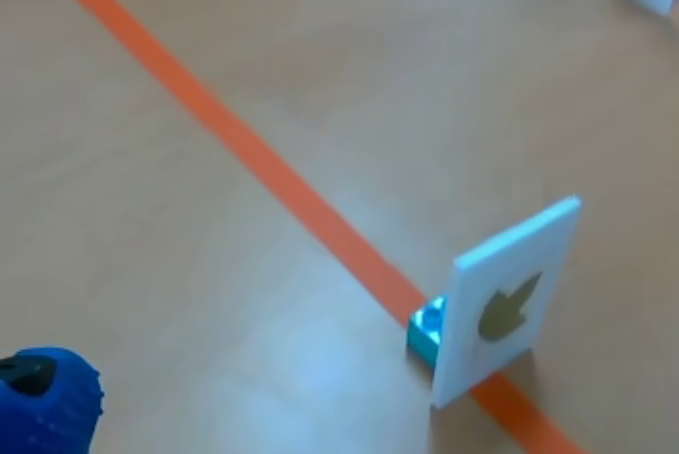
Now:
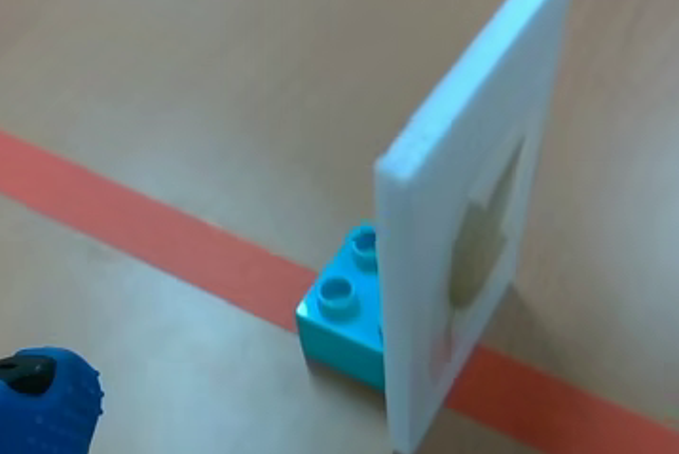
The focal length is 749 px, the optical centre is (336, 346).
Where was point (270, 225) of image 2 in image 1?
[416, 270]
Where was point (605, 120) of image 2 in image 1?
[629, 281]
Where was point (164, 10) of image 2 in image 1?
[404, 130]
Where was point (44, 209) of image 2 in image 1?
[302, 219]
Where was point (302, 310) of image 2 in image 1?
[413, 318]
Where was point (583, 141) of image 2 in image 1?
[609, 288]
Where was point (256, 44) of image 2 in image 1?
[448, 168]
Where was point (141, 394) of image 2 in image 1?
[318, 329]
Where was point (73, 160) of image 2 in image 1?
[325, 197]
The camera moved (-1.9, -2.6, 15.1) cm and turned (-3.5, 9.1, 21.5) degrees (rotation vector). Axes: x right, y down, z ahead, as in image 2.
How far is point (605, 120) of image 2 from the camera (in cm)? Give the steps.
In image 1: (629, 281)
Lens distortion: small
With the camera's turn undone = (629, 281) rotated by (3.5, -9.1, -21.5) degrees = (454, 161)
Parallax in x = 454 - 605 = -151 px
Pixels from centre = 454 - 336 = 118 px
Depth = (focal length · move right - pixels from centre · move ahead) / parallax = (749 · (-1.9) - 118 · 15.1) / (-151) = (-1423.1 - 1781.8) / (-151) = -3204.9 / (-151) = 21.2 cm
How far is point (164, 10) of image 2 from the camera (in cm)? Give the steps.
In image 1: (404, 130)
Lens distortion: small
With the camera's turn undone = (404, 130) rotated by (3.5, -9.1, -21.5) degrees = (193, 91)
Parallax in y = 91 - 10 = 81 px
Pixels from centre = 91 - 346 = -255 px
Depth = (focal length · move down - pixels from centre · move ahead) / parallax = (749 · (-2.6) - (-255) · 15.1) / 81 = (-1947.4 - (-3850.5)) / 81 = 1903.1 / 81 = 23.5 cm
